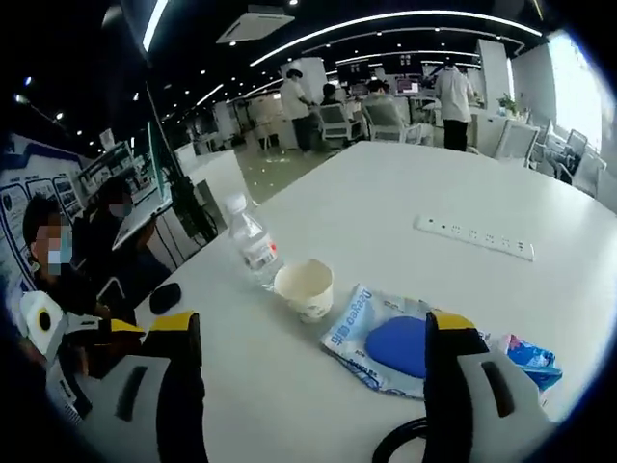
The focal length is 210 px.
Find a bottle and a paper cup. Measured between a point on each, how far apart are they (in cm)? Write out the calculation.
Bottle: at (249, 235), depth ≈ 27.6 cm
Paper cup: at (303, 284), depth ≈ 25.4 cm
Difference across the image ≈ 9.7 cm
Depth difference = 27.6 - 25.4 = 2.2 cm
Straight-line distance = sqrt(difference across the image^2 + depth difference^2) = sqrt(9.7^2 + 2.2^2) = 9.9 cm
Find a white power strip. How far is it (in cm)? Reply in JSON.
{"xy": [450, 231], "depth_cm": 34.7}
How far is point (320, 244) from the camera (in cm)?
41.3
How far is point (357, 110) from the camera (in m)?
3.040
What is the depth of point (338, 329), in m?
0.237
